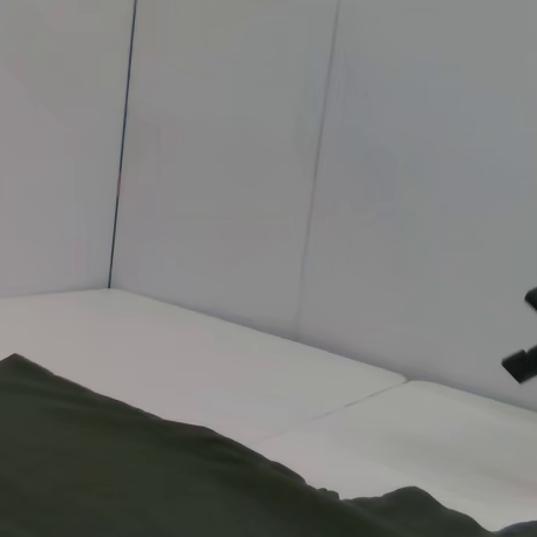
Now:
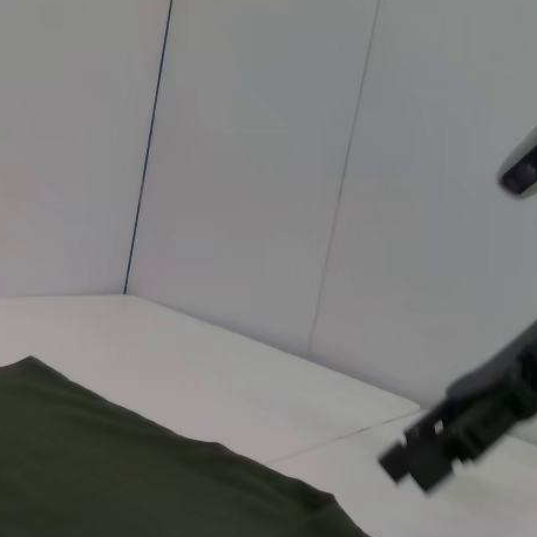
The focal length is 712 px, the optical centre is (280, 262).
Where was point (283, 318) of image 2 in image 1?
[267, 301]
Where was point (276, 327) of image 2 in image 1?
[261, 311]
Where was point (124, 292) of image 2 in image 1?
[109, 286]
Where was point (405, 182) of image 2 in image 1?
[378, 158]
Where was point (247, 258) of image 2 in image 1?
[228, 244]
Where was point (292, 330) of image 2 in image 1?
[277, 312]
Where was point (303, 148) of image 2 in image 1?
[276, 131]
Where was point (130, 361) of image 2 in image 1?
[116, 353]
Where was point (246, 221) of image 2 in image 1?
[225, 207]
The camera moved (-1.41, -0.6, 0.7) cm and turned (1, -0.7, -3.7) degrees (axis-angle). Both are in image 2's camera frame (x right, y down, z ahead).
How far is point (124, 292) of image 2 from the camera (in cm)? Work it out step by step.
Match in image 1: (109, 286)
Lens distortion: small
Without the rotation = (109, 286) rotated by (-1, 0.7, 3.7) degrees = (116, 288)
Disparity in x = 116 - 124 = -8 px, too small to triangulate
Depth ≈ 120.9 cm
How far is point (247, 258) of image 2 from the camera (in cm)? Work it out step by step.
Match in image 1: (228, 244)
Lens distortion: small
Without the rotation = (228, 244) rotated by (-1, 0.7, 3.7) degrees = (238, 253)
Disparity in x = 238 - 247 = -9 px, too small to triangulate
Depth ≈ 108.2 cm
